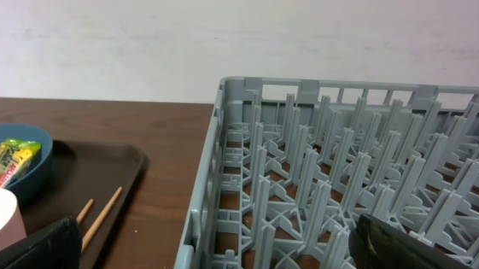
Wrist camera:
To reach the chopstick located at column 91, row 230, the hand has to go left.
Along the gripper's pointing direction, the chopstick located at column 91, row 230 lies ahead of the fingertips by 158 mm.
Measured from the camera, the brown tray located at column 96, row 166 is 408 mm away.
With respect to the gripper tips, the lateral displacement of the brown tray is 173 mm to the left.
